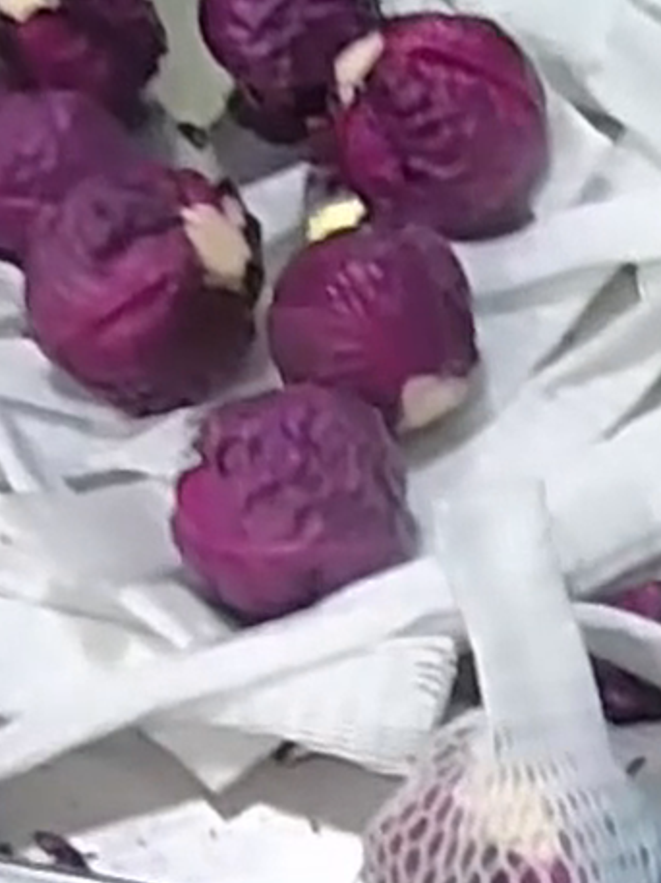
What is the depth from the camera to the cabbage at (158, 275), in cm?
73.1
